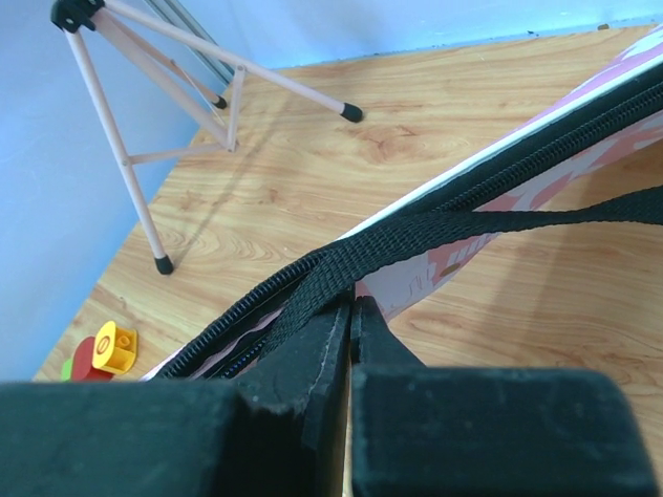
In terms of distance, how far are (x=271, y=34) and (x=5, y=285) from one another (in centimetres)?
54.0

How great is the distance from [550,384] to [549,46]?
527mm

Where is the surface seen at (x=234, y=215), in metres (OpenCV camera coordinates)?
(-0.129, -0.044, 0.619)

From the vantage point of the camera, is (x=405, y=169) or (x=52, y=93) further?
(x=52, y=93)

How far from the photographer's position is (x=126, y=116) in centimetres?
74.4

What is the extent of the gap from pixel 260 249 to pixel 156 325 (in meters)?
0.17

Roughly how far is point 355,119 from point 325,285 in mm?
481

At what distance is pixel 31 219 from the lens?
680mm

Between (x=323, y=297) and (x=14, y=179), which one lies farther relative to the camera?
(x=14, y=179)

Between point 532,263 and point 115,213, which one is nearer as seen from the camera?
point 532,263

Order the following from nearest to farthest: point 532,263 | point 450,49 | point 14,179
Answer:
point 532,263, point 450,49, point 14,179

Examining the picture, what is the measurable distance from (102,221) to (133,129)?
6.18 inches

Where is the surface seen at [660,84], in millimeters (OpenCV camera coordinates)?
(92, -46, 117)

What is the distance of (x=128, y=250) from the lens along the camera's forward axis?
0.73 meters

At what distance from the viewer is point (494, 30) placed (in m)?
0.52

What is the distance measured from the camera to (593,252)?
328 millimetres

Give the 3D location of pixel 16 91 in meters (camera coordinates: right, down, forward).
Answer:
(-0.426, -0.213, 0.645)

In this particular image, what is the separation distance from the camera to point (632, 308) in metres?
0.29

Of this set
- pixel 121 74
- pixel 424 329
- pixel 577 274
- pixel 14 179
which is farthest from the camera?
pixel 121 74

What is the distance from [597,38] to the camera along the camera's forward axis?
425 millimetres

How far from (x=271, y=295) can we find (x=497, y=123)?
0.39 m

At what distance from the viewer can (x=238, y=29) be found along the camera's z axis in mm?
759

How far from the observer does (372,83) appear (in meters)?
0.60
